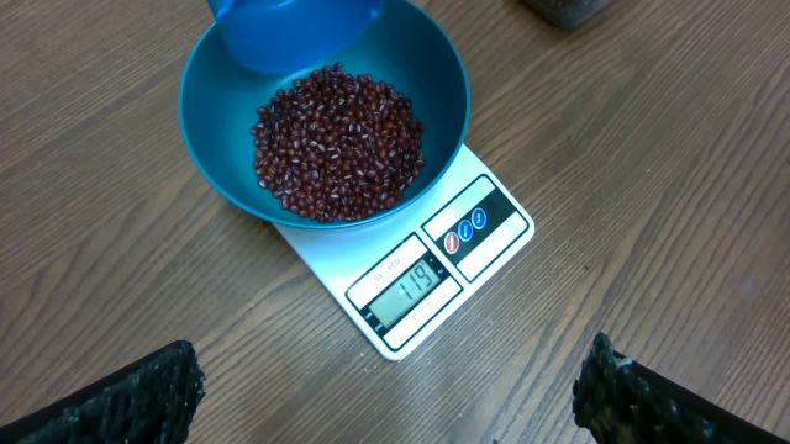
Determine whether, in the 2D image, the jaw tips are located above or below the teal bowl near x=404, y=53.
In the 2D image, the jaw tips are below the teal bowl near x=404, y=53.
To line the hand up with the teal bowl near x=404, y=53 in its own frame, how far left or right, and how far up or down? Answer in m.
The sideways and vertical offset from the gripper's axis to the teal bowl near x=404, y=53 is 0.005 metres to the right and 0.055 metres up.
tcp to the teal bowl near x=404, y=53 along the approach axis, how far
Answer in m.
I'd say 0.238 metres.
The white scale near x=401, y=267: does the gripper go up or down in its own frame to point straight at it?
In gripper coordinates, pointing straight at the white scale near x=401, y=267 requires the gripper to move down.
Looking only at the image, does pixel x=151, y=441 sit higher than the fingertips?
No.
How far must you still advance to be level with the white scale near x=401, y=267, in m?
Still 0.175 metres.
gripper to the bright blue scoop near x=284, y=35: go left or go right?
Left!
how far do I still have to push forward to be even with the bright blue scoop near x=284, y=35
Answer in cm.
Roughly 23.4 centimetres ahead of the tips.
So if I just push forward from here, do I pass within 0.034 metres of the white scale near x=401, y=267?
no
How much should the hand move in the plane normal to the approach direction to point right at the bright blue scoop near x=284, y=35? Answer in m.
You'd move 0.078 metres to the left and 0.068 metres up.
